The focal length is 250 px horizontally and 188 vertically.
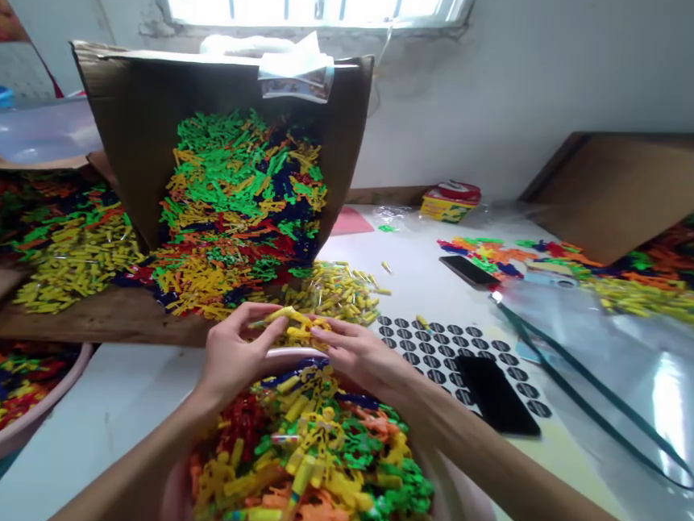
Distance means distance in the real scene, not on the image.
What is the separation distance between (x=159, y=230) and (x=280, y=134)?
1.700ft

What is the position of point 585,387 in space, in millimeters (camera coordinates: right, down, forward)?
(413, 303, 608)

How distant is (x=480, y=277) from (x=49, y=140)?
118.2 cm

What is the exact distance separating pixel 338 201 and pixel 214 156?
43.8 cm

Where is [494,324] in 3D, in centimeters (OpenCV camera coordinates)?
(32.0, 19.2, 70.0)

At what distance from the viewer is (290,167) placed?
0.723 metres

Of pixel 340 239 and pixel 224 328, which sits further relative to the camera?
pixel 340 239

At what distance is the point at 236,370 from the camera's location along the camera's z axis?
23.6 centimetres

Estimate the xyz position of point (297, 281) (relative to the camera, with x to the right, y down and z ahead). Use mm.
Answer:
(-134, 73, 672)

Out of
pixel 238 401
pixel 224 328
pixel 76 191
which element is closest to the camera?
pixel 224 328

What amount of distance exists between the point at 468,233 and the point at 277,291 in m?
0.798

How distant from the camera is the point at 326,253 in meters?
0.843

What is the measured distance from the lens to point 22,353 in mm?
394

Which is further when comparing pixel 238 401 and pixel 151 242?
pixel 151 242

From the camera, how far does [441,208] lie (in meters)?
1.131

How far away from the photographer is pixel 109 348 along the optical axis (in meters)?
0.420

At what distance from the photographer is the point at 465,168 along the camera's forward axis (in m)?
1.141

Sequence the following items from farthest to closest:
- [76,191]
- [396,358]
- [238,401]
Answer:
[76,191] > [238,401] > [396,358]

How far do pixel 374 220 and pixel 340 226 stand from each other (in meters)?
0.143

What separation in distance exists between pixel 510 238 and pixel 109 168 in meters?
1.272

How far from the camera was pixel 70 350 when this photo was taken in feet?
1.419

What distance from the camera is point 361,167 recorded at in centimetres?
106.9

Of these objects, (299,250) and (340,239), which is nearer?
(299,250)
